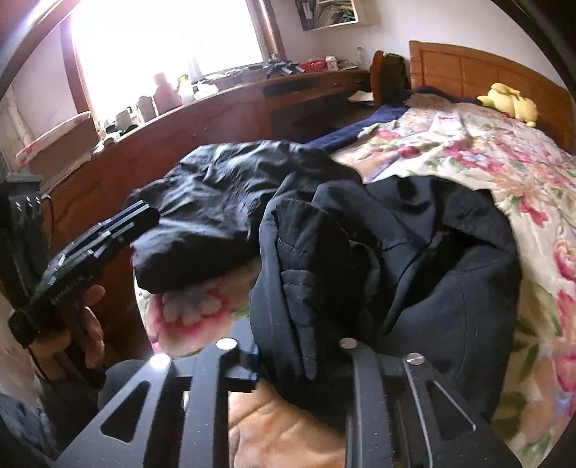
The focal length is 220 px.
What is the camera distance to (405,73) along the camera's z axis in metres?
1.085

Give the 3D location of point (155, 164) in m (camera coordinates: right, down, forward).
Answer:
(-0.524, -0.323, 0.758)

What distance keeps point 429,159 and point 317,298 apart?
1.645ft

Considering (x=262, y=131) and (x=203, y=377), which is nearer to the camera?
(x=203, y=377)

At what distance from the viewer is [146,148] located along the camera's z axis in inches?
27.73

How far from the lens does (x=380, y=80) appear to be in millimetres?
848

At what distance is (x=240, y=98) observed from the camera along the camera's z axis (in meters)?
0.875

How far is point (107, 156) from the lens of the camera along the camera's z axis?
60.3 cm

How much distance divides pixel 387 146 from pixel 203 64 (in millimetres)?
1320

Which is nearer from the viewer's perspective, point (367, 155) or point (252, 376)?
point (252, 376)

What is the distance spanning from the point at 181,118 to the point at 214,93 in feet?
0.802

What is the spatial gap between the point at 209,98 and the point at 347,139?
2.098 feet

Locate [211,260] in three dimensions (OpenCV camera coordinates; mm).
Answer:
(-105, 24, 310)

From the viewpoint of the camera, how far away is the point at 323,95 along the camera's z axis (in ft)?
3.936

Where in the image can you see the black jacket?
(223, 202)

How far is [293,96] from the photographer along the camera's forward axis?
1.081 m

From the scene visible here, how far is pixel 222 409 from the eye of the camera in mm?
48

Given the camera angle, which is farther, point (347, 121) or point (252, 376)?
point (347, 121)
